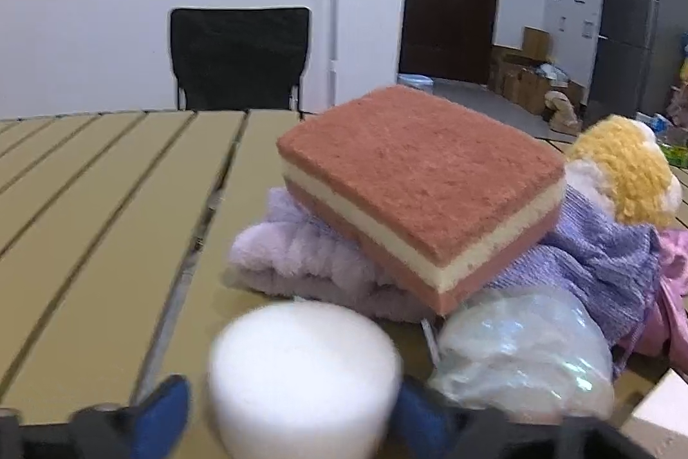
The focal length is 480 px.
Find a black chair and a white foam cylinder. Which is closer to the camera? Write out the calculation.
Black chair: pixel (239, 56), depth ≈ 113.3 cm
White foam cylinder: pixel (302, 390), depth ≈ 12.6 cm
Comparison: 12.6 < 113.3
Answer: white foam cylinder
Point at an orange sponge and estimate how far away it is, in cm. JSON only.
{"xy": [423, 183], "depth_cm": 15.4}
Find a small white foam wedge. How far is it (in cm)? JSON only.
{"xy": [669, 432], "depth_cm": 13.1}
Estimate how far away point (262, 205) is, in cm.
31.4
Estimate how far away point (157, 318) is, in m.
0.21
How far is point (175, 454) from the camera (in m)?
0.15
